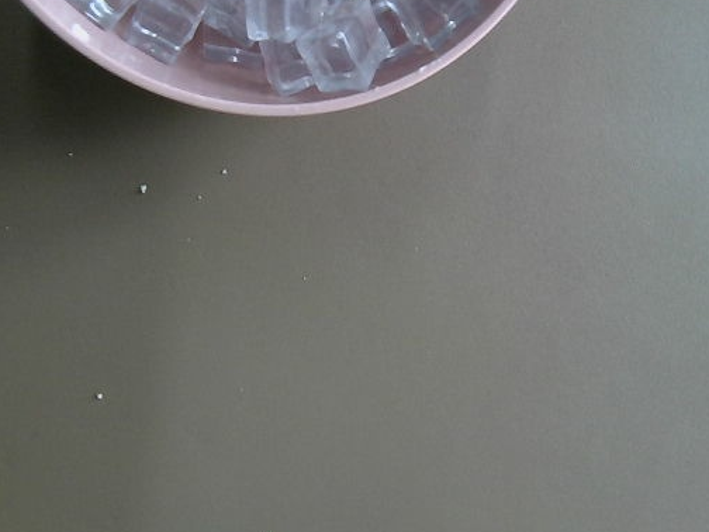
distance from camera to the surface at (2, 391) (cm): 30.7
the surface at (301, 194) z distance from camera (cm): 30.3
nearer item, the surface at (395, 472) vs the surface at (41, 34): surface at (41, 34)
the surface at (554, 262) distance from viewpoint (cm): 31.8
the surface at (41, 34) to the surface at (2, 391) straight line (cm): 16.5
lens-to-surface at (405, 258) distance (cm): 31.2
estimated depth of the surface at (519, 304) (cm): 32.0
